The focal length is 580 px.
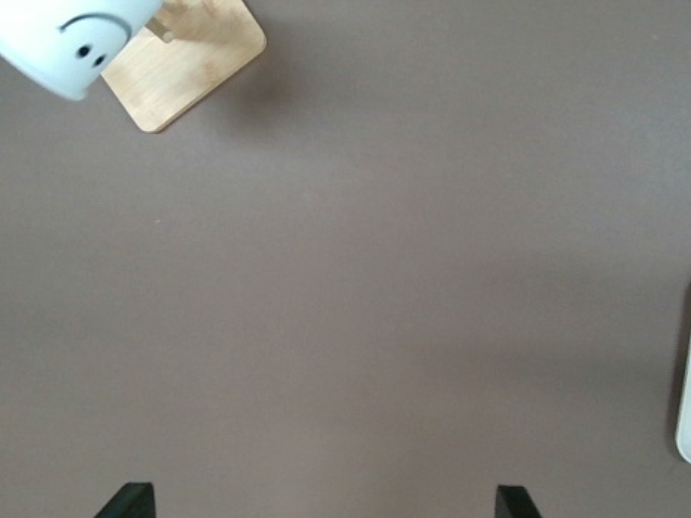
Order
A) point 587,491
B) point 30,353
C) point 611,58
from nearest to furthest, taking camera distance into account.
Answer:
point 611,58
point 587,491
point 30,353

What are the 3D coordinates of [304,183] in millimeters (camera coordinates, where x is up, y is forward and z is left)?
(78, 613, 42)

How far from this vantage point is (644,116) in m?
0.57

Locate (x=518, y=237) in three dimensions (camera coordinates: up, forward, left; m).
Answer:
(0.022, 0.598, -0.181)

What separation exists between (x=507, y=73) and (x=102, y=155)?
430 millimetres

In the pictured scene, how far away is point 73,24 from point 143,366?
0.43 meters

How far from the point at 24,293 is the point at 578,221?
0.61 metres

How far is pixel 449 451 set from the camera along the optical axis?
632mm

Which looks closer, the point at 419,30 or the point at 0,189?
the point at 419,30

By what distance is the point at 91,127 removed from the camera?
627mm

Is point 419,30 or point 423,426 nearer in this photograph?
point 419,30

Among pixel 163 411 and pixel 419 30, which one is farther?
pixel 163 411

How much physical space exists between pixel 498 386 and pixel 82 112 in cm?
53.2

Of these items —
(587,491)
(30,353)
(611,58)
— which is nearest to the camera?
(611,58)

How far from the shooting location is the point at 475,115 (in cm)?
58.9

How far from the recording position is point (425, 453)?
635 mm

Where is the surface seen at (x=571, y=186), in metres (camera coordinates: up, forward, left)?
(0.073, 0.588, -0.231)

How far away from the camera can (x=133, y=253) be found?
63.9 cm

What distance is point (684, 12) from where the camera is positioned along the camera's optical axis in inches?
22.02

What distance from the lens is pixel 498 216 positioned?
0.60 m

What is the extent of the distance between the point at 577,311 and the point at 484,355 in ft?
0.35

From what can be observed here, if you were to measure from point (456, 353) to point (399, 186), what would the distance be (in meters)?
0.19

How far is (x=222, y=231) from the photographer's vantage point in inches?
24.68
